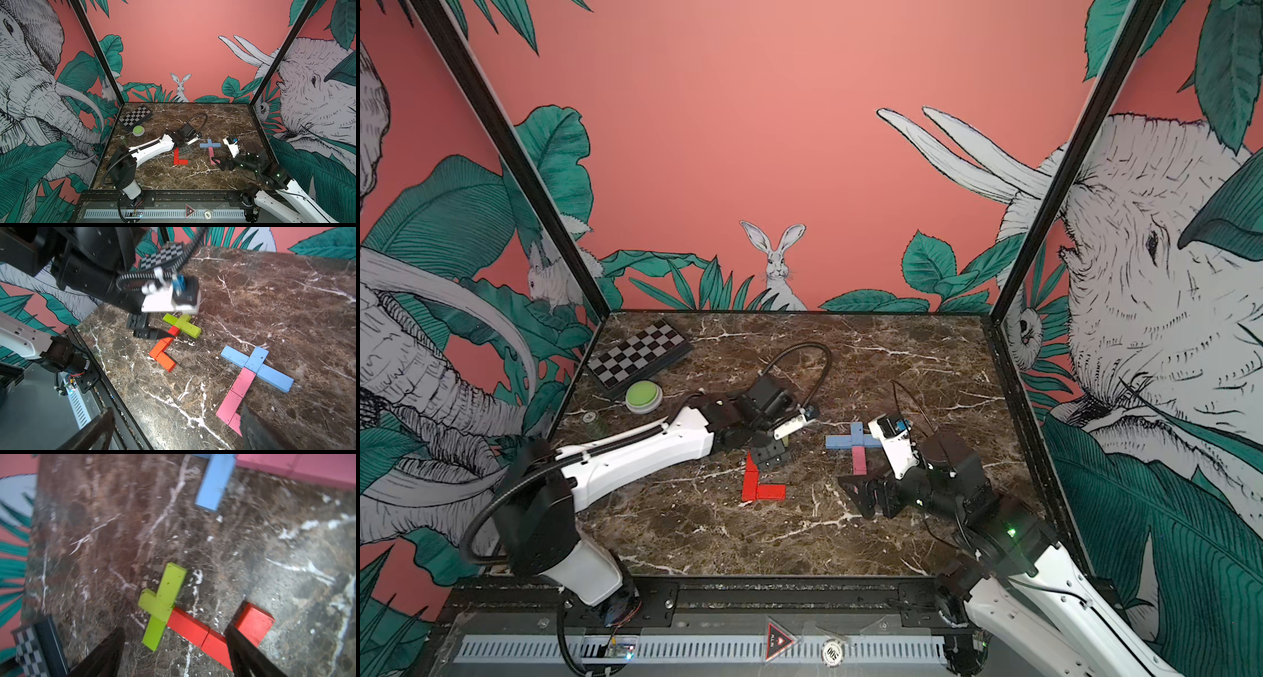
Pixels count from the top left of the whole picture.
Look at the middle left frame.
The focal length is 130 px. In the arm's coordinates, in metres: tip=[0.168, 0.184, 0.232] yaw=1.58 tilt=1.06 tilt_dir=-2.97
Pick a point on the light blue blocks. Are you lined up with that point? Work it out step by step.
Light blue blocks: pixel (256, 360)
Going straight down, the gripper lands at: (205, 424)
Offset right in the image ≈ 0.134 m
Offset up in the image ≈ 0.120 m
Image right, in the arm's axes = (cos(yaw), sin(yaw)) = (cos(1.58), sin(1.58)) = (-0.009, 1.000)
Image up, in the arm's axes = (-sin(yaw), cos(yaw)) = (-1.000, -0.009)
Move = offset right · image right + offset up · image up = 0.134 · (-0.009, 1.000) + 0.120 · (-1.000, -0.009) = (-0.121, 0.133) m
New position = tip + move = (0.168, 0.184) + (-0.121, 0.133) = (0.047, 0.317) m
Distance to move = √((-0.121)² + 0.133²) = 0.180 m
Lined up (within 0.02 m)? 0.180 ≥ 0.02, so no
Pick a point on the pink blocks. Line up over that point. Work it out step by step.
Pink blocks: pixel (243, 383)
Going straight down, the gripper lands at: (205, 424)
Offset right in the image ≈ 0.094 m
Offset up in the image ≈ 0.072 m
Image right, in the arm's axes = (cos(yaw), sin(yaw)) = (cos(1.58), sin(1.58)) = (-0.009, 1.000)
Image up, in the arm's axes = (-sin(yaw), cos(yaw)) = (-1.000, -0.009)
Move = offset right · image right + offset up · image up = 0.094 · (-0.009, 1.000) + 0.072 · (-1.000, -0.009) = (-0.073, 0.093) m
New position = tip + move = (0.168, 0.184) + (-0.073, 0.093) = (0.095, 0.277) m
Distance to move = √((-0.073)² + 0.093²) = 0.118 m
Lined up before the move (within 0.02 m)? 0.118 ≥ 0.02, so no
